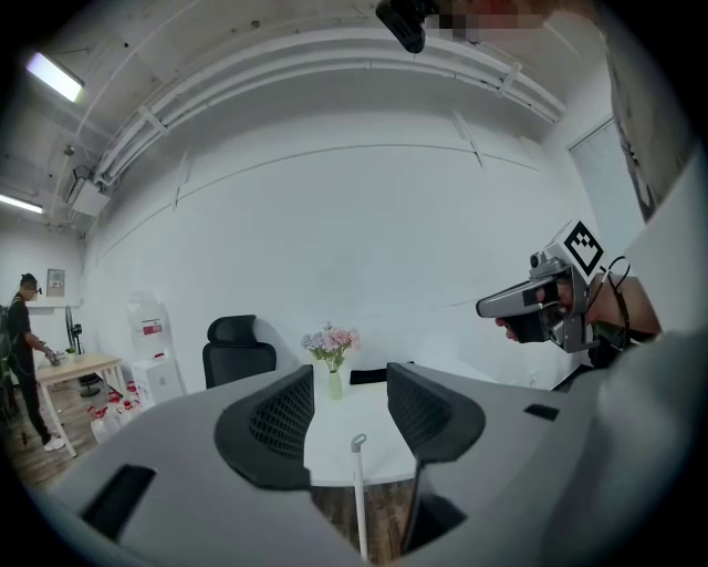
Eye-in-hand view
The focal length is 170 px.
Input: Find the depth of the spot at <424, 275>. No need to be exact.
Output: 88 centimetres
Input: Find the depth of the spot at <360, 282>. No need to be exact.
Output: 89 centimetres
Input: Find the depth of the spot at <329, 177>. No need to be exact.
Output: 92 centimetres
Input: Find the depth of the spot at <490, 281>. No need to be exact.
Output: 87 centimetres
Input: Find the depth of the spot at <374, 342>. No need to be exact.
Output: 87 centimetres
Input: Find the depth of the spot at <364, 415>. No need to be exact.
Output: 52 centimetres
